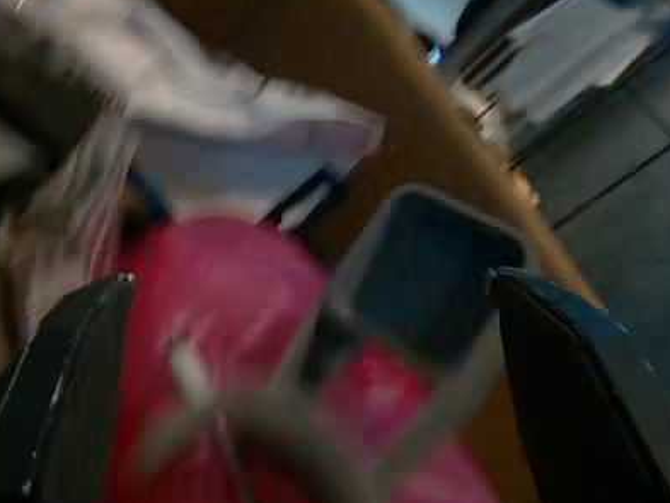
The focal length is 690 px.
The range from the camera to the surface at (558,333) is 8.9 centimetres.
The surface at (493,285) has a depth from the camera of 11.0 centimetres.
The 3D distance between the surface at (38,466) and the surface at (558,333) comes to 6.1 centimetres.
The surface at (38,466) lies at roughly 6.6 centimetres from the camera.
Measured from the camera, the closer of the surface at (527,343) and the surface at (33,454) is the surface at (33,454).
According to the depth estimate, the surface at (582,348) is 8.5 centimetres from the camera.
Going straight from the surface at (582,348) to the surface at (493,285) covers 2.6 centimetres.
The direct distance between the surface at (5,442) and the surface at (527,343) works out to 6.6 centimetres.
